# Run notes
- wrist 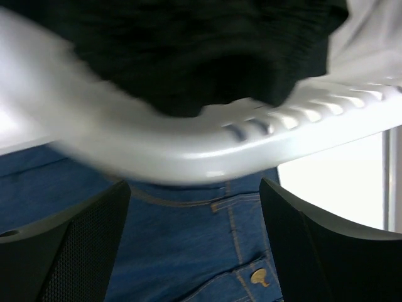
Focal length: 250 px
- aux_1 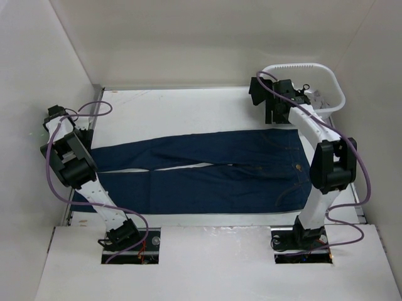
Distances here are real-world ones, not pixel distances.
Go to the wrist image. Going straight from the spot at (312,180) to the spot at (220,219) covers 120 millimetres.
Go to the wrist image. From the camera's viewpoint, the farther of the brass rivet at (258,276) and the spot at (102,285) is the brass rivet at (258,276).
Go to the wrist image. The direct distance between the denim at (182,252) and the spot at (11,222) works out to 167 millimetres.
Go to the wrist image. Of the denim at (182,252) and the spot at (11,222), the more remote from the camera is the denim at (182,252).
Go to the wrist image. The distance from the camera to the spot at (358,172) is 308 millimetres.
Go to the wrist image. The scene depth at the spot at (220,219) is 276 millimetres.
